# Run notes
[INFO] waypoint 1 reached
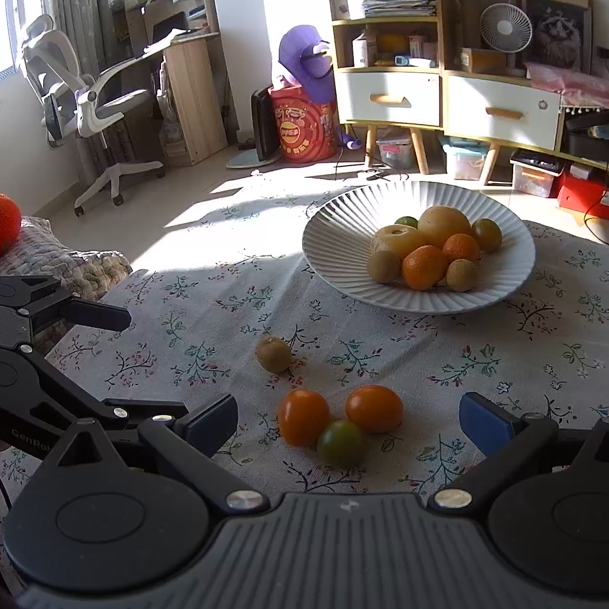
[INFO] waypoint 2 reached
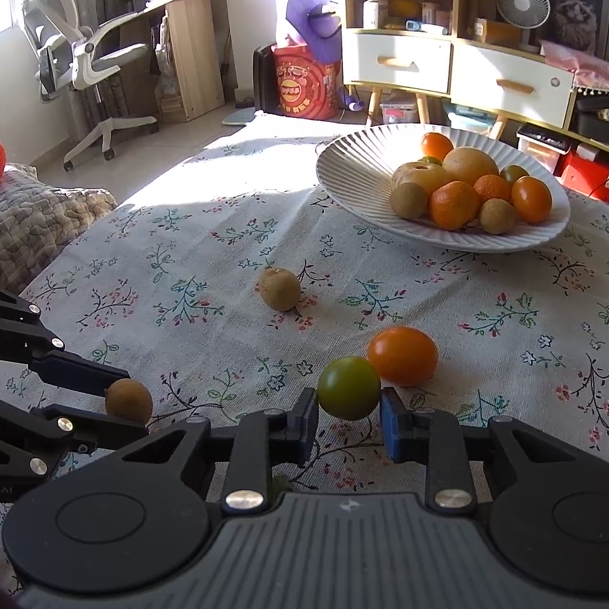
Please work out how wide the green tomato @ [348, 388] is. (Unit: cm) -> 2.6 cm.
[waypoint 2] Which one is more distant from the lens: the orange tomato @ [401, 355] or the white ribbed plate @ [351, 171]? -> The white ribbed plate.
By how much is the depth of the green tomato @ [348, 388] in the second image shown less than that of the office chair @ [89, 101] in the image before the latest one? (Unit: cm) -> 86.7 cm.
